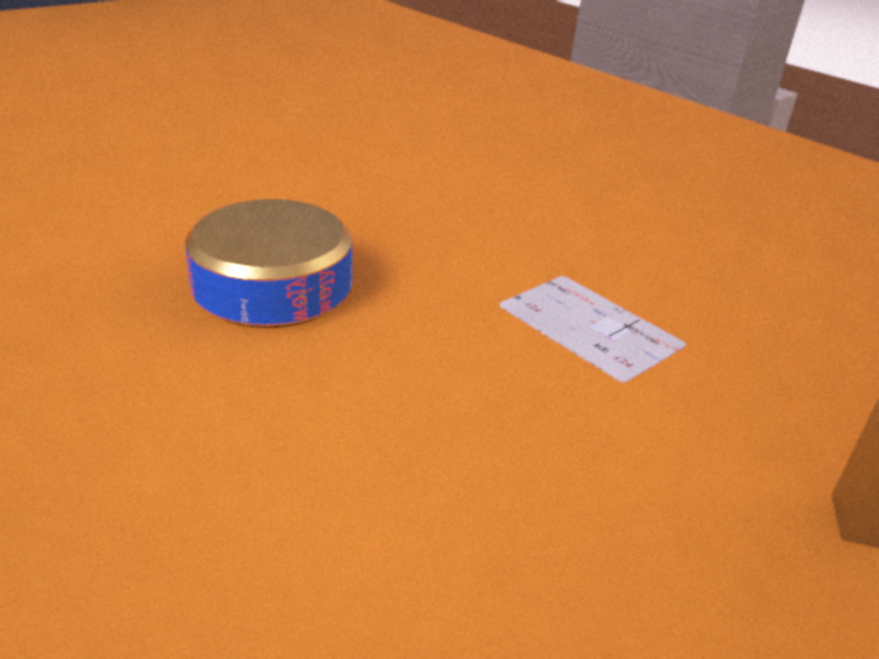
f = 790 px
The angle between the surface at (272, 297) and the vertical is 0°.
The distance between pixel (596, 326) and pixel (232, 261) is 7.4 inches.
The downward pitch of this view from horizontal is 34°.
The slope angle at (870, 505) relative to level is 90°.
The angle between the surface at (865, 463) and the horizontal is 90°.
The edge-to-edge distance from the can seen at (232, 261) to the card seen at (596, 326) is 3.2 inches.
